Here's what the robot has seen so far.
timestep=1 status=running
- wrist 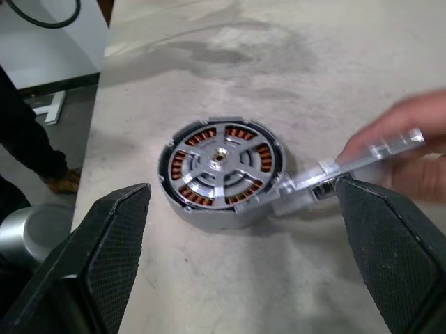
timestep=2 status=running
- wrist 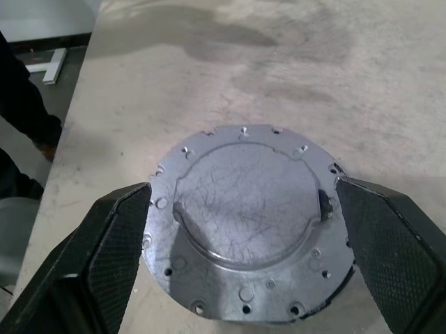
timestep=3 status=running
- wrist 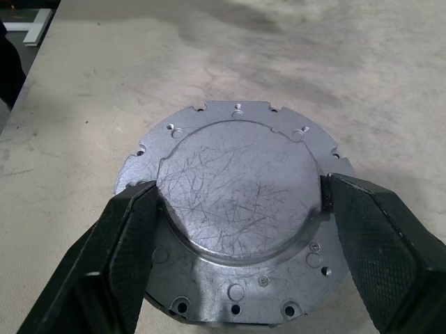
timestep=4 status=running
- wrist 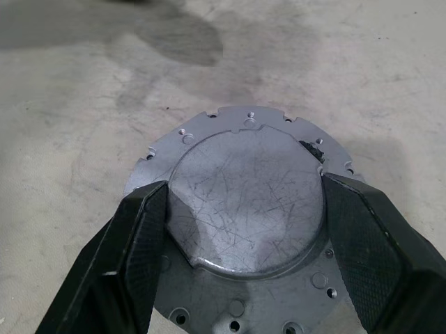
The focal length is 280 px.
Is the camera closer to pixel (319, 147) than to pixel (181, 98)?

yes

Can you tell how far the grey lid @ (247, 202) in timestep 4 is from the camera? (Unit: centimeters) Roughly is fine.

around 10 cm

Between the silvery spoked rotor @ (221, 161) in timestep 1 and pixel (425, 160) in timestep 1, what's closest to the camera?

pixel (425, 160) in timestep 1

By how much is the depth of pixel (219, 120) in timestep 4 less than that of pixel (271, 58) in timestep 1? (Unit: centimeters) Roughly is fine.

20 cm

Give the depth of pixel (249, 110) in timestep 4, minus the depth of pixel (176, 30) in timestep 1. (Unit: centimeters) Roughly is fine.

-27 cm

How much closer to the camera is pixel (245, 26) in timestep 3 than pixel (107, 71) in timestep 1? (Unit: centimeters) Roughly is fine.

13 cm

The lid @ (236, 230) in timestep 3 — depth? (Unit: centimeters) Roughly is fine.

around 9 cm

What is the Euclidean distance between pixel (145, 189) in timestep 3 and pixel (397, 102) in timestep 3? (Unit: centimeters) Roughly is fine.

around 17 cm

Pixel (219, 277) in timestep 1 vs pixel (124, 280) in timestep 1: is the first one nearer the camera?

no

